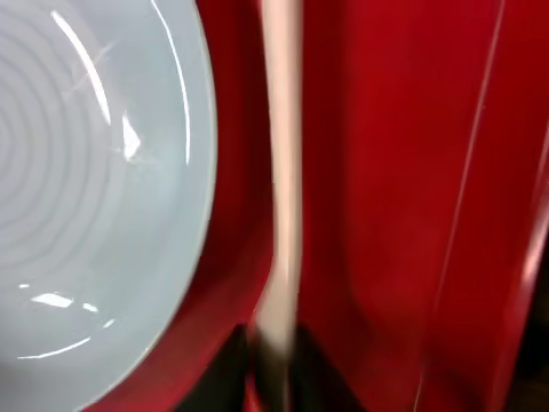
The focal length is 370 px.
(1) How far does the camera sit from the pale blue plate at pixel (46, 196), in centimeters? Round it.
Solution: 12 centimeters
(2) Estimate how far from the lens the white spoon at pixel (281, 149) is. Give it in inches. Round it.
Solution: 4 inches
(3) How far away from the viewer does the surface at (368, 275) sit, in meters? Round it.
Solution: 0.11 meters
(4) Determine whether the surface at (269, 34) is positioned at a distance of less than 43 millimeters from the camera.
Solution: no
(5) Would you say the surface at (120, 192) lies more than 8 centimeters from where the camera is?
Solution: yes
